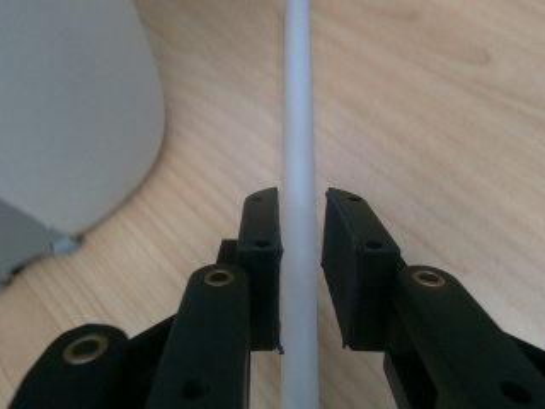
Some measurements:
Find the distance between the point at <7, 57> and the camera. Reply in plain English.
7.8 centimetres or so.
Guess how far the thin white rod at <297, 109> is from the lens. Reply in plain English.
15.5 centimetres.
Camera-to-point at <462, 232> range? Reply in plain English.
It's 14.3 centimetres away.
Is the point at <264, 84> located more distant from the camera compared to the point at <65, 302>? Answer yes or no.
yes
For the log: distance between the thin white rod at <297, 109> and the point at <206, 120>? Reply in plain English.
Around 4.2 centimetres.
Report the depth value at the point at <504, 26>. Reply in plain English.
The point at <504, 26> sits about 18.2 centimetres away.
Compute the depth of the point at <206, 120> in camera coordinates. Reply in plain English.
Close to 16.7 centimetres.
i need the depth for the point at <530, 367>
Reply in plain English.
Approximately 4.9 centimetres.
